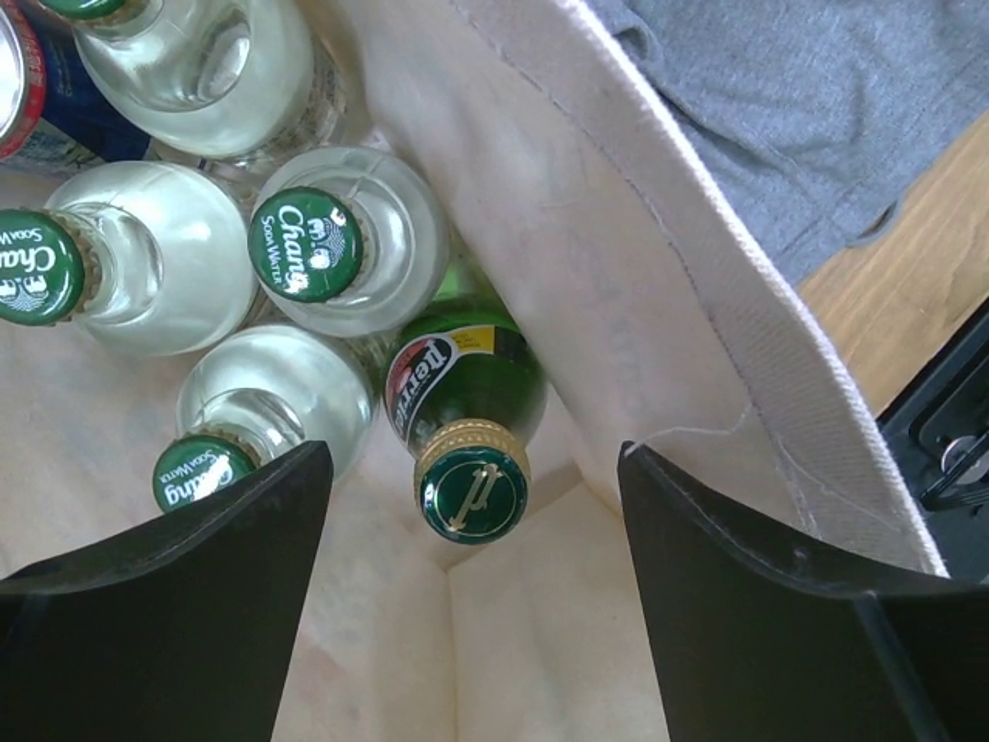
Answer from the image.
Is a small leftward camera yaw a good way to centre the green cap at column 303, row 243?
Options: no | yes
yes
Scanning the image from left to right, is the green cap at column 303, row 243 passed before the green bottle at column 465, row 390?
Options: yes | no
yes
